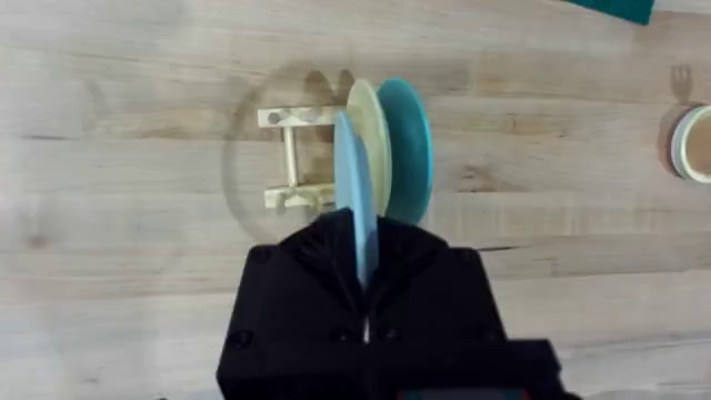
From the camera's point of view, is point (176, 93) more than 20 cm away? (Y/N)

Y

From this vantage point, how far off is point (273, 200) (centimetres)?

Depth: 34.6 cm.

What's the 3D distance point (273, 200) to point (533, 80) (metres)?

Roughly 0.269 m.

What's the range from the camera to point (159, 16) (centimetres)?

Roughly 32.2 cm.

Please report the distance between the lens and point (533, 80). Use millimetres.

Depth: 389 mm.

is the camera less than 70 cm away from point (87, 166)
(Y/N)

Y

